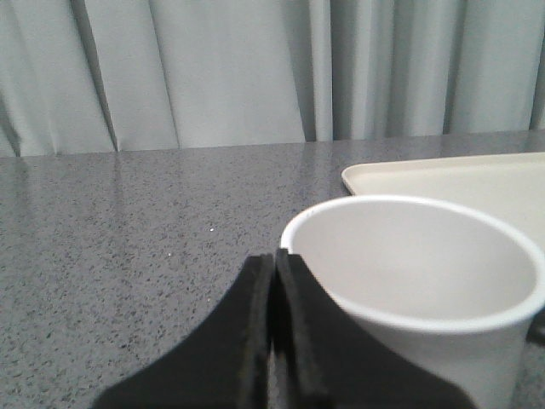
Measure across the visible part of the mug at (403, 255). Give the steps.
True size: about 9.3 cm
Opposite edges: (324, 202), (525, 337)
Apparent size = sqrt((525 - 324)^2 + (337 - 202)^2) = 242 px
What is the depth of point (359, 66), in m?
0.60
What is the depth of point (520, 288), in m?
0.15
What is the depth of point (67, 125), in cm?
57.4
